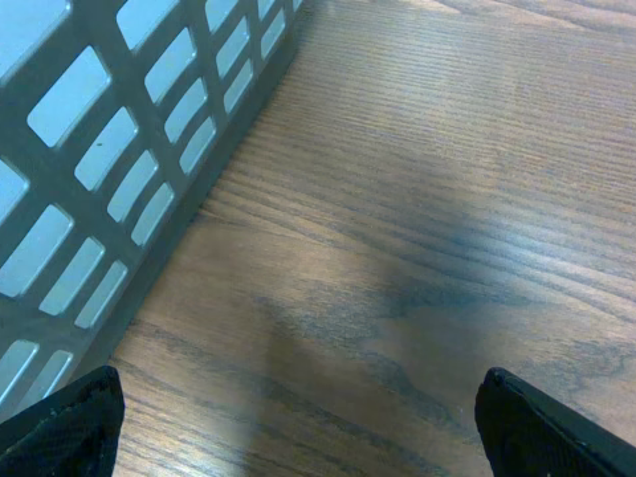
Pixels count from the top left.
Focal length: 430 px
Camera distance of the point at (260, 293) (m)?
Estimated at 0.200 meters.
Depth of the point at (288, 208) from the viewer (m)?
Roughly 0.218 meters.
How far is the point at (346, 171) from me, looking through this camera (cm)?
22.7 centimeters.
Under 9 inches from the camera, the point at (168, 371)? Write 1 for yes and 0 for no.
1
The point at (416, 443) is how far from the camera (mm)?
172 millimeters.
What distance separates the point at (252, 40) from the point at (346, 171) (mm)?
Straight line: 79 millimeters.
